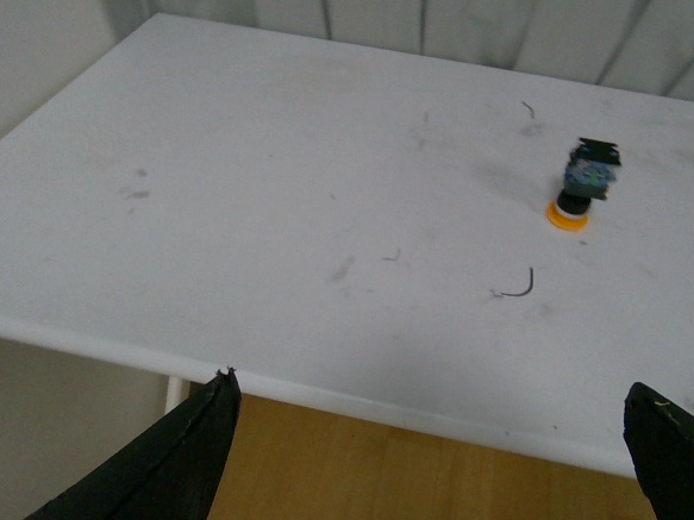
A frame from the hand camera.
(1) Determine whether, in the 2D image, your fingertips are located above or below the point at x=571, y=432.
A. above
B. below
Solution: A
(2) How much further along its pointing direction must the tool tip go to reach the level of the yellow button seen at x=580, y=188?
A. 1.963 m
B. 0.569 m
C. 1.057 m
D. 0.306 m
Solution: D
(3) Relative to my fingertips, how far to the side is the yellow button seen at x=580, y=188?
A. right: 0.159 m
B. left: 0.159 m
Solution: A
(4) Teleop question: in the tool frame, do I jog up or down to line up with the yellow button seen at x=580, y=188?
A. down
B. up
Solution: A
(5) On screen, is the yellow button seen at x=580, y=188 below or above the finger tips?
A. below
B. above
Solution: B
